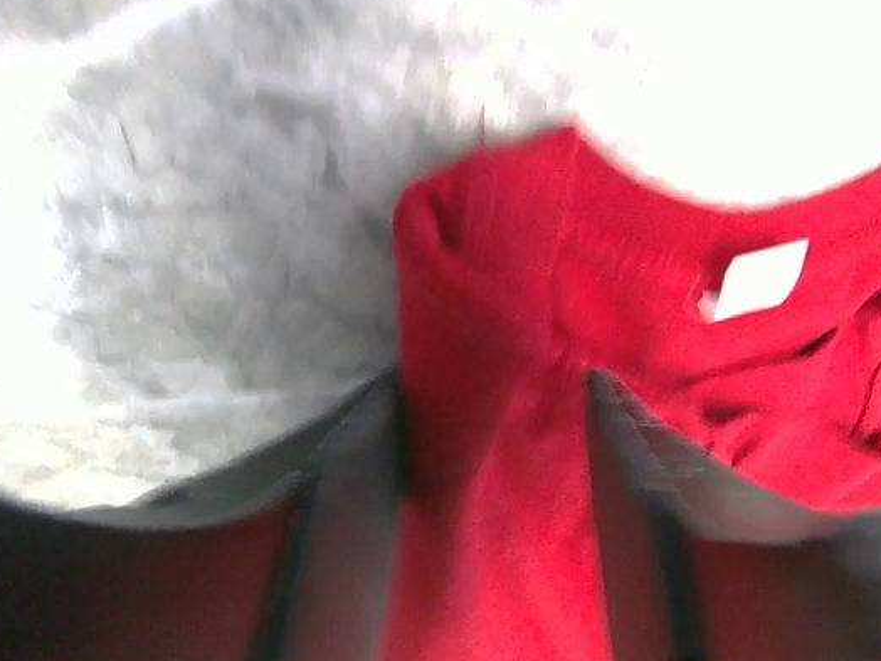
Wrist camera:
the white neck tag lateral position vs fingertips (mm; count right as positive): +70
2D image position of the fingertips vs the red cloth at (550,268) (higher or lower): lower
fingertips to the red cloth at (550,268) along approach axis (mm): 18
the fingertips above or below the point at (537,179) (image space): below
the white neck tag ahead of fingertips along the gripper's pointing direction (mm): 37
